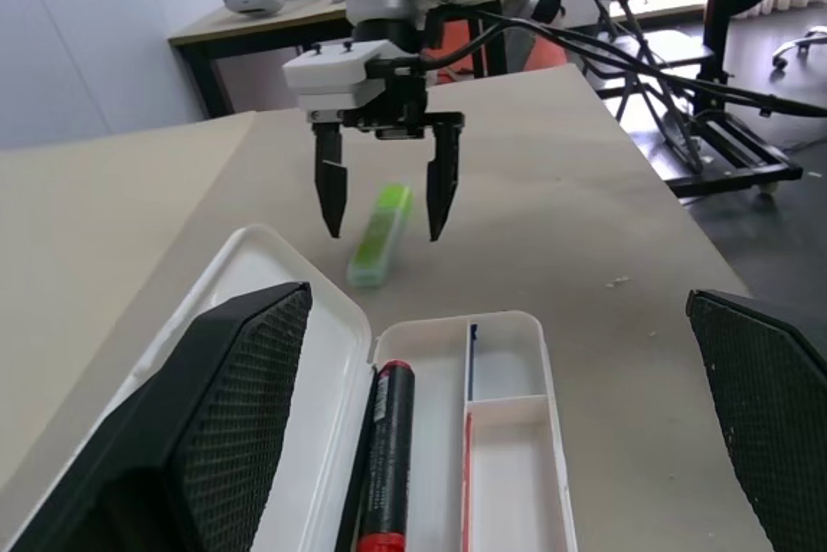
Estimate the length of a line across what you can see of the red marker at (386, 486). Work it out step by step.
True size: about 1.7 cm
Edge pixels: (366, 485), (408, 489)
Apparent size = sqrt((408 - 366)^2 + (489 - 485)^2) = 42 px
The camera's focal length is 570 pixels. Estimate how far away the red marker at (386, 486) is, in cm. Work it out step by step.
Distance from the camera = focal length * true size / apparent size = 570 * 1.7 / 42 = 23.1 cm
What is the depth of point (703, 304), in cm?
9.7
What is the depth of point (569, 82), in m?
0.690
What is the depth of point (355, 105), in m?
0.326
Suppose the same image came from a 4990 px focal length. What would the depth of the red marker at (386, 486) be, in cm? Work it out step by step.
Distance from the camera = focal length * true size / apparent size = 4990 * 1.7 / 42 = 202.0 cm
